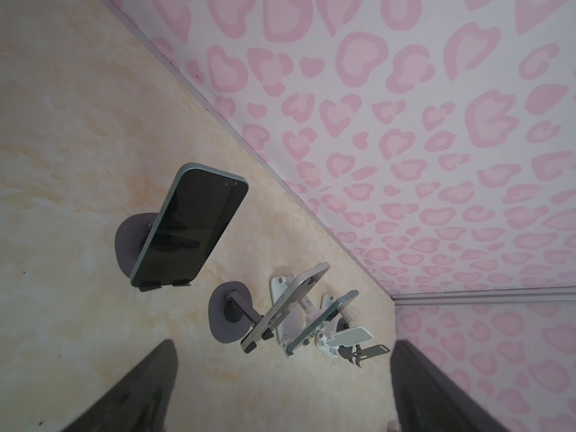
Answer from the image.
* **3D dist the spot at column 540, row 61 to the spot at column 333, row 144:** 293 millimetres
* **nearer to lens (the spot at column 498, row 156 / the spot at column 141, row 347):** The spot at column 141, row 347
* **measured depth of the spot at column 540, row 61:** 318 millimetres
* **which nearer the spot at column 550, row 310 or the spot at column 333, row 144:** The spot at column 333, row 144
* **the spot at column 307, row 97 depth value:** 414 millimetres
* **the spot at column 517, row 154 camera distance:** 418 millimetres
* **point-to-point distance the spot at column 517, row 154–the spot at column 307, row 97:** 372 millimetres
